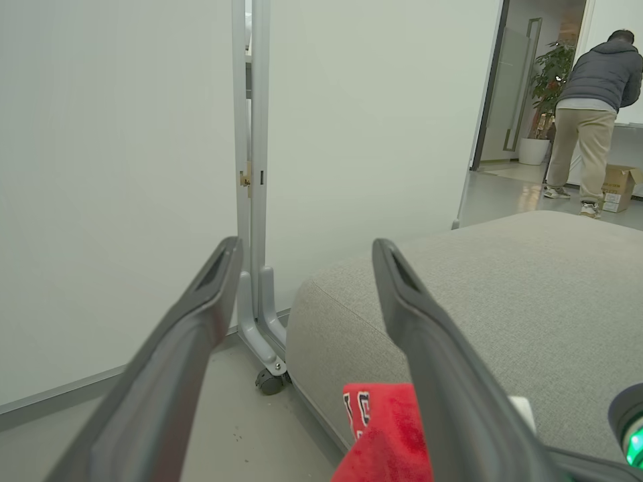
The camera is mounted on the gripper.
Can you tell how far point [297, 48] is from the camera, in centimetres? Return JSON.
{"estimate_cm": 74.4}

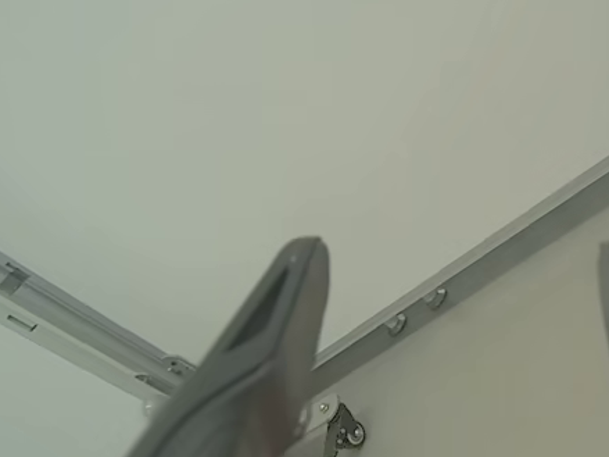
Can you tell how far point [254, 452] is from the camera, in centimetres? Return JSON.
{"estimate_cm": 8.5}

